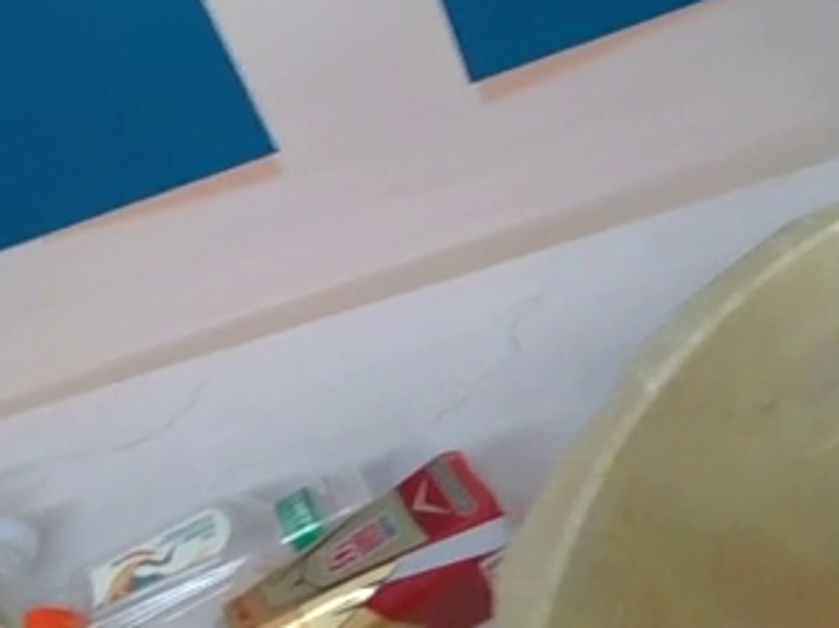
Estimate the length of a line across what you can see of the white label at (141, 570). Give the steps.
True size ~ 7.8 cm
Endpoints: (91, 595), (230, 526)
Size in pixels = sqrt((230 - 91)**2 + (595 - 526)**2) = 155 px
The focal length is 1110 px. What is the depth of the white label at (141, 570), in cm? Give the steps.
Depth = focal length * true size / size in pixels = 1110 * 7.8 / 155 = 55.9 cm
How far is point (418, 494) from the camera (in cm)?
51.7
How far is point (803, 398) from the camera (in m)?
0.232
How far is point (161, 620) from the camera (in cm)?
54.8
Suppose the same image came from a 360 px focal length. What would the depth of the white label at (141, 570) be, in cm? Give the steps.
Depth = focal length * true size / size in pixels = 360 * 7.8 / 155 = 18.1 cm
